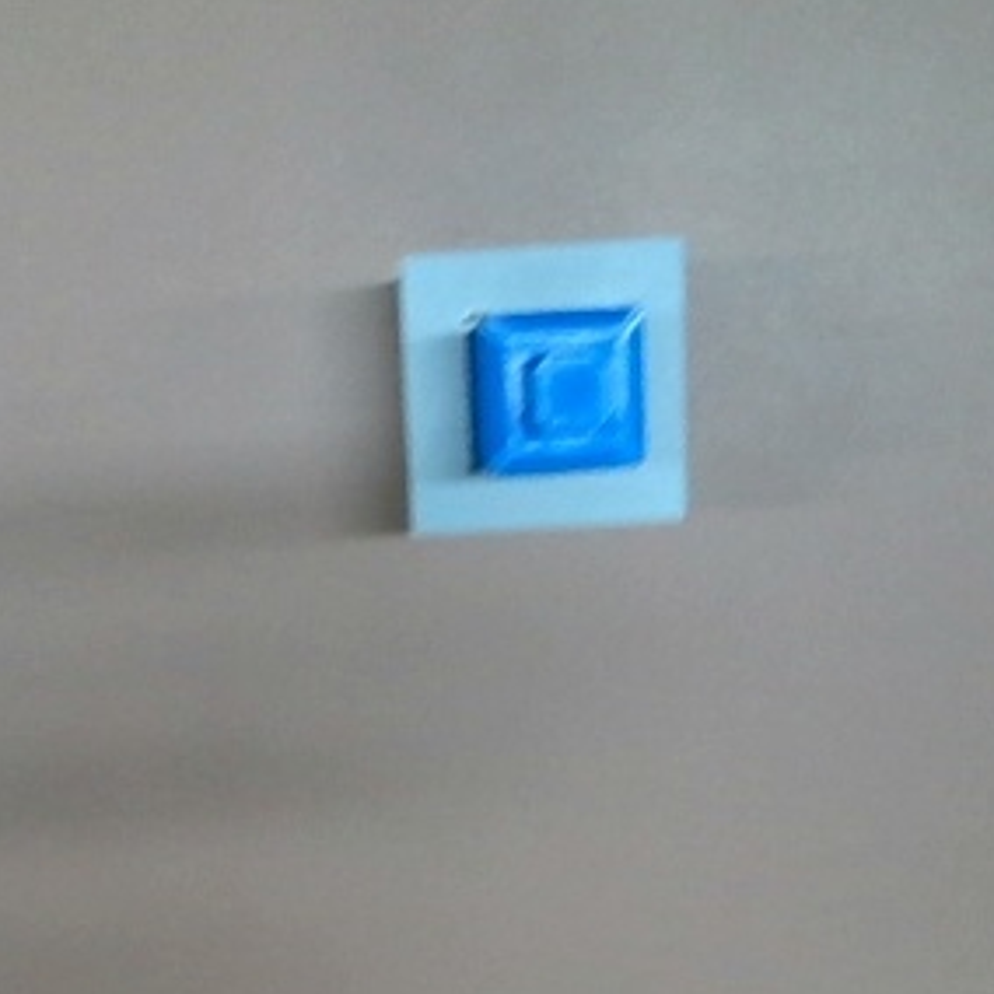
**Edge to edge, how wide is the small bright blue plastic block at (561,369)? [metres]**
approximately 0.053 metres

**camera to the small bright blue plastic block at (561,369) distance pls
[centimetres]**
approximately 42.3 centimetres

